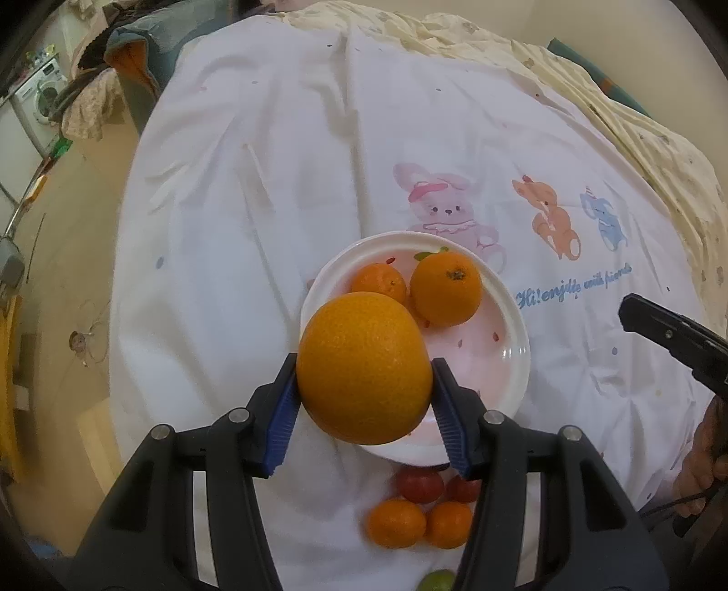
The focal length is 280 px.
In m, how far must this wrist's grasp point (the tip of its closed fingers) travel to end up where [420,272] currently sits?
0.11

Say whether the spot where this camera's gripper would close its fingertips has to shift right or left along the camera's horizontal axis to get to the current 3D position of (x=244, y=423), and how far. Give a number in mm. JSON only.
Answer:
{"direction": "left", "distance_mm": 35}

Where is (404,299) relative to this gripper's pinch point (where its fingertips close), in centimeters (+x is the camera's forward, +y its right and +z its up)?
(9.9, 3.2, 2.9)

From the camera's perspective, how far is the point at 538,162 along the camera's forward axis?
0.36 metres

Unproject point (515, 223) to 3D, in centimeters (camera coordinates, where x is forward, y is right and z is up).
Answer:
(29.5, 17.8, 8.2)

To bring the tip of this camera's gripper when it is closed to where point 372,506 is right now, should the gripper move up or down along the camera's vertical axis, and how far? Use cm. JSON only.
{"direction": "down", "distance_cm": 12.7}

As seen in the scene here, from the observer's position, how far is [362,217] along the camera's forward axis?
0.26 m

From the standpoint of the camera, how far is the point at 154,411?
0.15 metres

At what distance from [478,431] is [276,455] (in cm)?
5.9

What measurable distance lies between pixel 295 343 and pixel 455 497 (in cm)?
17.7

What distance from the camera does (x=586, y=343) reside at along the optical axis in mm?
255

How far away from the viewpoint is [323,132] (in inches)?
11.74

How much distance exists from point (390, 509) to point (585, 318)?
30.2 cm

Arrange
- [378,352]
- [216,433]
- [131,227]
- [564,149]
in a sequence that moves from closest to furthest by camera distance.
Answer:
1. [216,433]
2. [378,352]
3. [131,227]
4. [564,149]

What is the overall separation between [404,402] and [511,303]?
19.8cm

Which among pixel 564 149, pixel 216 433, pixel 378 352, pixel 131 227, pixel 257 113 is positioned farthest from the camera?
pixel 564 149

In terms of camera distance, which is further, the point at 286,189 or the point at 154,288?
the point at 286,189

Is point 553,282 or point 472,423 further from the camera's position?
point 553,282

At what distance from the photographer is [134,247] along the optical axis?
201 mm

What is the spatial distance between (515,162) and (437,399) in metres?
0.39

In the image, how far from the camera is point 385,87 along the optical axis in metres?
0.36

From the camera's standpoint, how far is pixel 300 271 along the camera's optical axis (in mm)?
229

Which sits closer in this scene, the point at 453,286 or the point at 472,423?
the point at 472,423

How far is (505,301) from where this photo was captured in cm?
24.4

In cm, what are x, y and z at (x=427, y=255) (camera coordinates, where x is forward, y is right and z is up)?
(25.6, 5.7, 3.5)

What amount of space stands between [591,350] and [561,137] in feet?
1.53

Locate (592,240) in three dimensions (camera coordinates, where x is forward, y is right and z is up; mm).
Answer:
(312, 337, 77)
